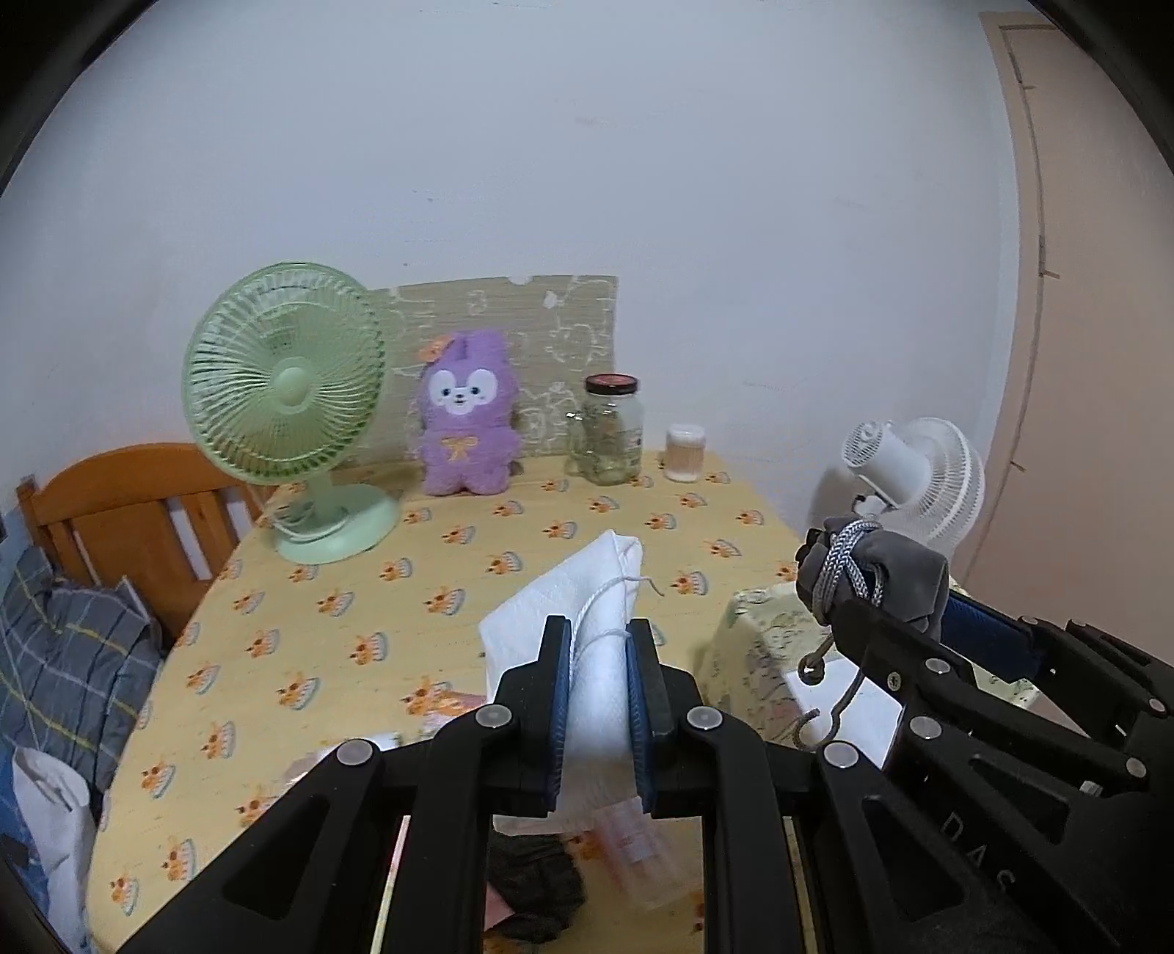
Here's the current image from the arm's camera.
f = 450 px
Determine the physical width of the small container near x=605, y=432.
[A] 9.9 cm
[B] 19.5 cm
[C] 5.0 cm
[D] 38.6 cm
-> A
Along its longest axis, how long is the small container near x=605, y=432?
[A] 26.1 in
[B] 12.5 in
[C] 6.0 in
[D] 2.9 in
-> C
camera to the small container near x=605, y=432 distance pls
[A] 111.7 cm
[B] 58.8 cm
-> B
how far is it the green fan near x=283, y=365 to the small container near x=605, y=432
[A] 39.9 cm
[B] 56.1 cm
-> A
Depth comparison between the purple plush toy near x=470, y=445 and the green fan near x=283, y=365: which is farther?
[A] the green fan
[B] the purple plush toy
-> B
